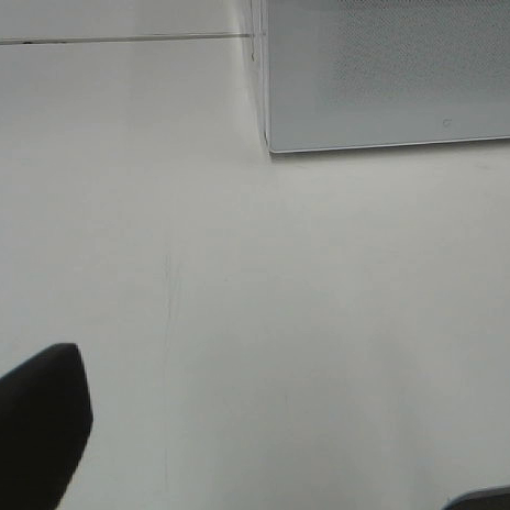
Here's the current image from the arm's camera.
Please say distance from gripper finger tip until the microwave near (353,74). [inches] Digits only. 16.1
